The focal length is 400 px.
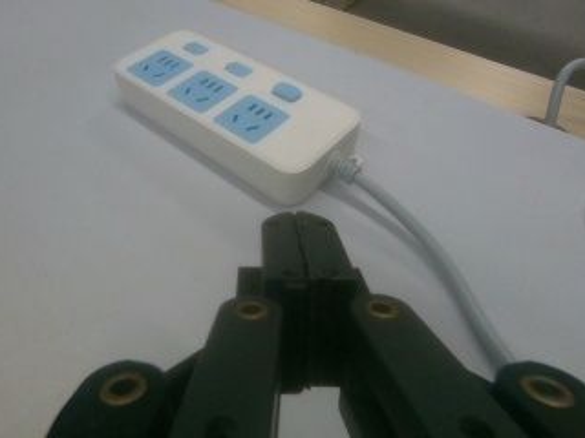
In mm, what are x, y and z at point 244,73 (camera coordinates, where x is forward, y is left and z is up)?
(263, 33, 97)

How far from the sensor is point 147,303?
0.630 feet

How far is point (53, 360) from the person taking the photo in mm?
173

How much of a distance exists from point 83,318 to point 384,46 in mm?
353

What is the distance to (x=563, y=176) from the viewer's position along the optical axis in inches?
10.31

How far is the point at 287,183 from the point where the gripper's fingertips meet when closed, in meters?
0.108

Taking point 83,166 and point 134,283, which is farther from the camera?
point 83,166

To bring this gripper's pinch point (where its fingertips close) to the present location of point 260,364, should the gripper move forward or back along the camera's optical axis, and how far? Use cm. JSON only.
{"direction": "back", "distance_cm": 5.4}

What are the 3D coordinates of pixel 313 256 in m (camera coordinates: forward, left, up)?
(0.090, -0.004, -0.008)

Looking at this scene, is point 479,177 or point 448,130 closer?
point 479,177

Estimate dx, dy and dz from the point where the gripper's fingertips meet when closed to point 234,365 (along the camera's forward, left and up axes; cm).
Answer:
(-5.5, 0.8, -1.5)

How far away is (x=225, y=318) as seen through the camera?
0.069 m

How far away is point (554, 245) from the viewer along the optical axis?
228 mm

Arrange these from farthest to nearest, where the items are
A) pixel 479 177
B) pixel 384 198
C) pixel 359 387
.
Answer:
pixel 479 177
pixel 384 198
pixel 359 387

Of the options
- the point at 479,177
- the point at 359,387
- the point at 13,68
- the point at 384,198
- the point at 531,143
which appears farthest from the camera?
the point at 13,68

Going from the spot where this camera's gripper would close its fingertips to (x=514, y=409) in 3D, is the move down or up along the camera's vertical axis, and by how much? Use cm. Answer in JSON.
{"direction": "down", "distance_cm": 2.0}

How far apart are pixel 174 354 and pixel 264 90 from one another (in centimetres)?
16.7

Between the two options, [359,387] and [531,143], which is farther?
[531,143]

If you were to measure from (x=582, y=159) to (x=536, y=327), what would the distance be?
136 mm

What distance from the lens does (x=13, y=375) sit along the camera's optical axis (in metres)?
0.167

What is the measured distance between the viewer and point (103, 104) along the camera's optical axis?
284 millimetres

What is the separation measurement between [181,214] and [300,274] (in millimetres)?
159

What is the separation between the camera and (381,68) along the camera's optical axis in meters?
0.326

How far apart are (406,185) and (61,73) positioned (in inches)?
11.04

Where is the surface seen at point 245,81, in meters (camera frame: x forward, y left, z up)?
(0.259, 0.031, 0.091)

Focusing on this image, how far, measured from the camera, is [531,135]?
0.932ft

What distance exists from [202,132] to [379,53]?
0.225 meters
